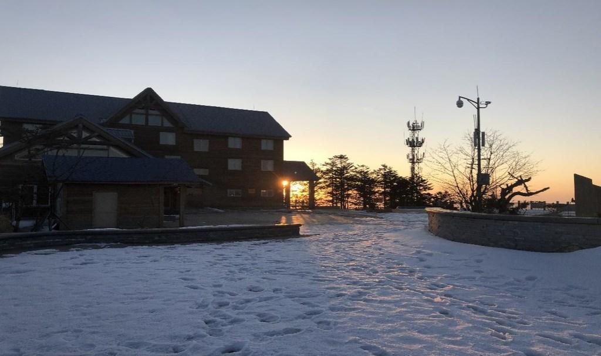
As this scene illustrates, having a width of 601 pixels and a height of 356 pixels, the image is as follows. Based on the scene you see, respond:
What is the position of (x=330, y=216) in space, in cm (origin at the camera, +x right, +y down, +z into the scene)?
(246, 313, 3300)

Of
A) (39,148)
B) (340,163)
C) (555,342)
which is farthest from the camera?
(340,163)

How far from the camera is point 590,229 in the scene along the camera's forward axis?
9.95m

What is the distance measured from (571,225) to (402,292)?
18.8 feet

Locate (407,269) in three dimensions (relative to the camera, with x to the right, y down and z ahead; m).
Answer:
(2.61, 2.23, 9.91)

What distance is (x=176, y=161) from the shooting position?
2248cm

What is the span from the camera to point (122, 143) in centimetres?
2334

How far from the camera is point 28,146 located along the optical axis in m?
19.4

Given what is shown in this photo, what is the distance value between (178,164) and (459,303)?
18013 mm

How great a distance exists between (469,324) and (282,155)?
40.2 metres

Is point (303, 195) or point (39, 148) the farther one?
point (303, 195)

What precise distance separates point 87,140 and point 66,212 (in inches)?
201

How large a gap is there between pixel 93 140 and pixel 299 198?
38.3m

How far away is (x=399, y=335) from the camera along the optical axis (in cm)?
527

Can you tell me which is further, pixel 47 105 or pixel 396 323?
pixel 47 105

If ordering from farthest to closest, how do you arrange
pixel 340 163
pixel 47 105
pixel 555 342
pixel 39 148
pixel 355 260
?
1. pixel 340 163
2. pixel 47 105
3. pixel 39 148
4. pixel 355 260
5. pixel 555 342

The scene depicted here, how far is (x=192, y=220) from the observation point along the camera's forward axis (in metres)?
25.9

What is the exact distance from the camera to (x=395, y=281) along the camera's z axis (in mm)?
8547

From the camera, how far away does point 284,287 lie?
784 cm

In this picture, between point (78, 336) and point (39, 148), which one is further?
point (39, 148)

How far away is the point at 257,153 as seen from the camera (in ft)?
145

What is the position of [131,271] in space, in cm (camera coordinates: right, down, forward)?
(-384, 213, 922)

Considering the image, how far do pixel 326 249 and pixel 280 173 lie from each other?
106 ft
